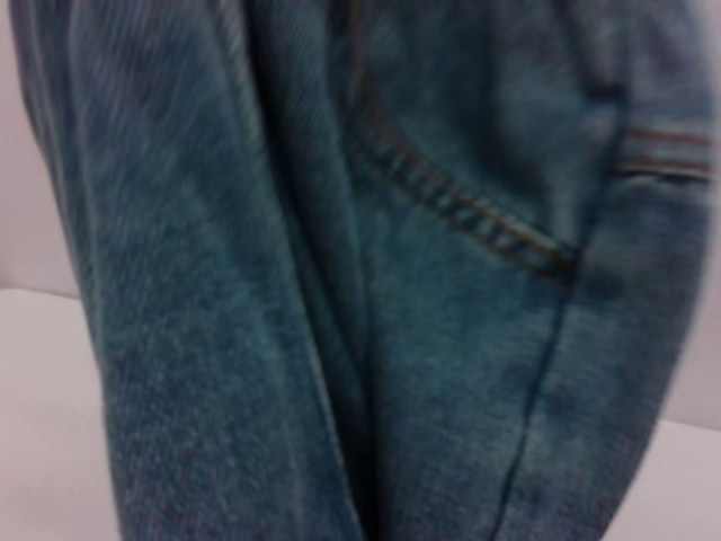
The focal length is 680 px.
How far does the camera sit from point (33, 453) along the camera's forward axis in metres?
0.402

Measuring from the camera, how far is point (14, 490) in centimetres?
36.9

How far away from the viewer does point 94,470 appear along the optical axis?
1.252ft

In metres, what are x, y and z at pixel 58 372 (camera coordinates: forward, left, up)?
(0.501, 0.225, -0.073)

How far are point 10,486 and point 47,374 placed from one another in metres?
0.137

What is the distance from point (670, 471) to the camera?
326 millimetres

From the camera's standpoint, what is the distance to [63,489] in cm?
36.8

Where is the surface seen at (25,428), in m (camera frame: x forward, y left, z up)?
(0.429, 0.213, -0.098)

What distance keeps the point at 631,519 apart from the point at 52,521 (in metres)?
0.276

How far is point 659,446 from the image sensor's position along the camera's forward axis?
34.4 centimetres

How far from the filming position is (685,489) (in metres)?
0.314

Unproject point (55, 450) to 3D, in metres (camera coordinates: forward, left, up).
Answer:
(0.404, 0.183, -0.105)

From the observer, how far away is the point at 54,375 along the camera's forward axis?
495 mm

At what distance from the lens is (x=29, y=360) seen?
0.523 metres
